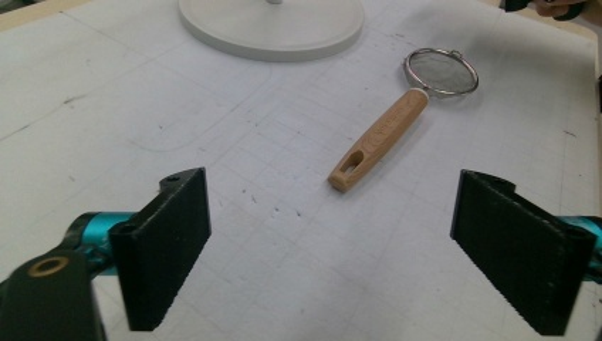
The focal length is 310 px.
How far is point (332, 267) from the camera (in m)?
0.18
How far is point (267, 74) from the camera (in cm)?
28.8
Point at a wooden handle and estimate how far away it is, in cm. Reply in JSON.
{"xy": [392, 124], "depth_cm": 23.7}
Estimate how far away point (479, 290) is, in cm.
18.0
